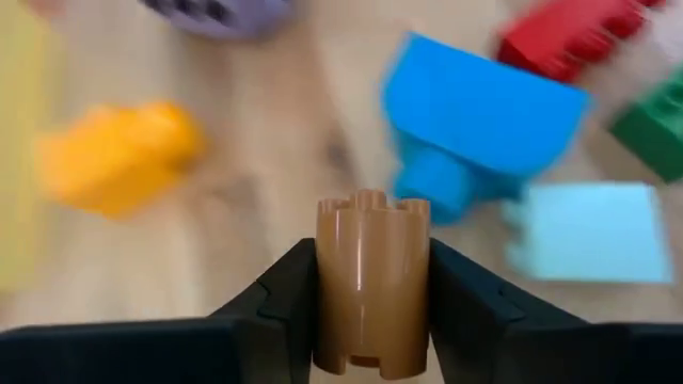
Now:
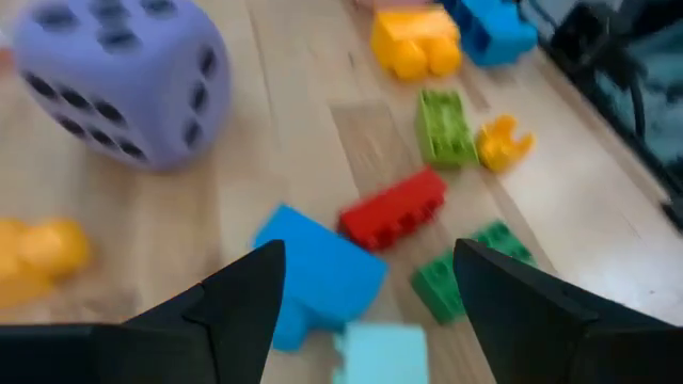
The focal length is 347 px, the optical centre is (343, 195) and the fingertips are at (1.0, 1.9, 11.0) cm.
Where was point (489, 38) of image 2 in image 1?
out of view
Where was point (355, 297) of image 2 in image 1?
[543, 143]
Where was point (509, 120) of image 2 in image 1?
out of view
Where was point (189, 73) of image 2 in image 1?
out of view
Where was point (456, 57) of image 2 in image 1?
out of view
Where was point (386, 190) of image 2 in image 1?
out of view
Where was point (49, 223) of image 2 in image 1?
[153, 106]
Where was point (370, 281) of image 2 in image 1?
[565, 118]
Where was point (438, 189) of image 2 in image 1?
out of view
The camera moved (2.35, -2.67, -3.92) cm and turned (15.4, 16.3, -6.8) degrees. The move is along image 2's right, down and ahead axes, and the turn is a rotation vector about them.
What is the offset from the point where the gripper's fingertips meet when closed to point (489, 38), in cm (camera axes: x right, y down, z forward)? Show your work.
Match in image 1: out of view, so can't triangulate
Depth by eye ≈ 29.4 cm
Right of the camera ≈ 12.5 cm
Down from the camera ≈ -13.4 cm
Offset = (right, down, depth) - fingertips = (12.5, -13.4, 29.4) - (1.0, 1.9, 11.0) = (11.5, -15.3, 18.4) cm
Between the fingers? no
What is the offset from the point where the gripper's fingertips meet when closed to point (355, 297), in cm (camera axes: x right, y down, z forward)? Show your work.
Match in image 1: (543, 143)
Lens distortion: small
Without the rotation = (543, 143) rotated by (-15.4, -16.3, 6.8) degrees = (426, 254)
Parallax in x = 426 - 355 = 71 px
Pixels from centre = 426 - 343 = 83 px
Depth = (focal length · move right - pixels from centre · move ahead) / parallax = (347 · 2.35 - 83 · (-3.92)) / 71 = (815.45 - (-325.36)) / 71 = 1140.81 / 71 = 16.1 cm
Right of the camera = (x - centre x) · depth / focal length = (355 - 343) · 16.1 / 347 = 0.6 cm
Down from the camera = (y - centre y) · depth / focal length = (297 - 195) · 16.1 / 347 = 4.7 cm
Offset = (right, down, depth) - fingertips = (0.6, 4.7, 16.1) - (1.0, 1.9, 11.0) = (-0.4, 2.8, 5.1) cm
Between the fingers? no
